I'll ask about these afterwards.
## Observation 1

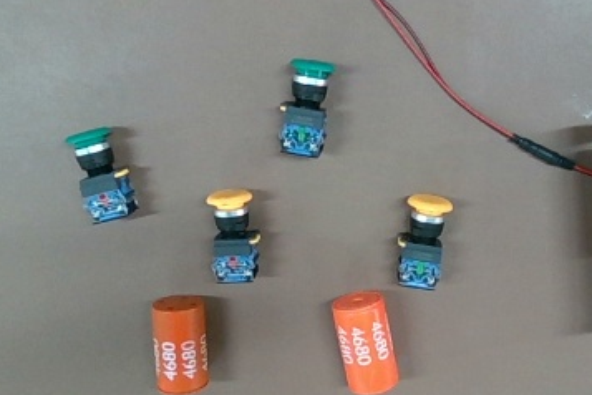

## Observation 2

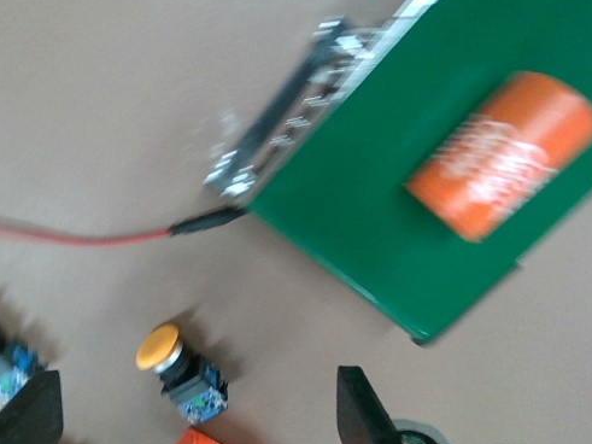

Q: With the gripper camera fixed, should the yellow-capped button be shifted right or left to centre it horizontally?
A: right
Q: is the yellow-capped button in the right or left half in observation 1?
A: right
